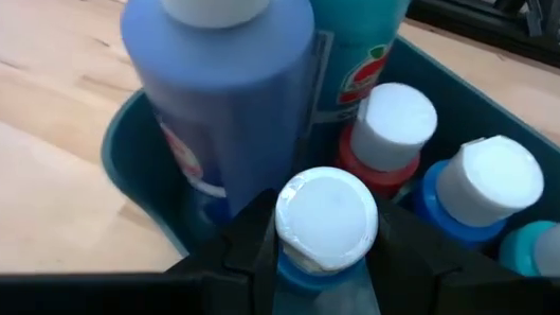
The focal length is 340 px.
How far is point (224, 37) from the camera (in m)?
0.080
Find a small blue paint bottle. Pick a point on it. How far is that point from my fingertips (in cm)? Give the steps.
Where the fingertips would meet: at (322, 204), depth ≈ 10.9 cm
Small blue paint bottle: at (477, 187), depth ≈ 10.7 cm
Forward = object depth - fingertip depth = 10.7 - 10.9 = -0.2 cm
Right of the fingertips ≈ 4.9 cm
Down from the fingertips ≈ -0.6 cm
Distance = sqrt(forward^2 + right^2 + down^2) = sqrt((-0.2)^2 + 4.9^2 + (-0.6)^2) = 4.9 cm
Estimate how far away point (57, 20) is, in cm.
27.2
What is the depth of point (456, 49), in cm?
28.5
